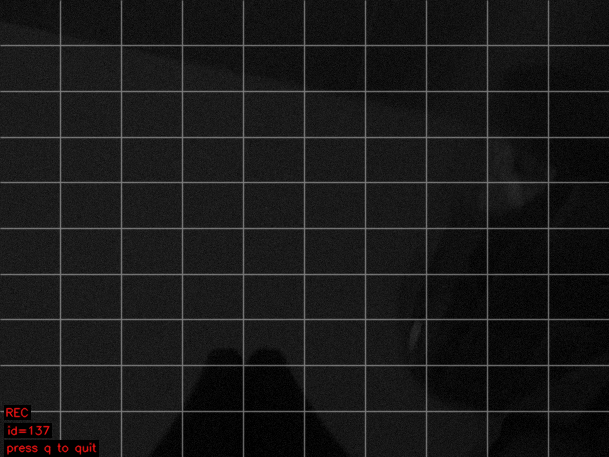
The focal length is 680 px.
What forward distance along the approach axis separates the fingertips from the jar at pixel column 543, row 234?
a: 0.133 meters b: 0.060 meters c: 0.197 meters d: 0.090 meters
c: 0.197 meters
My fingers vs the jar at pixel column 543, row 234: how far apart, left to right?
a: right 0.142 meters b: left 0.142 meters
a: right 0.142 meters
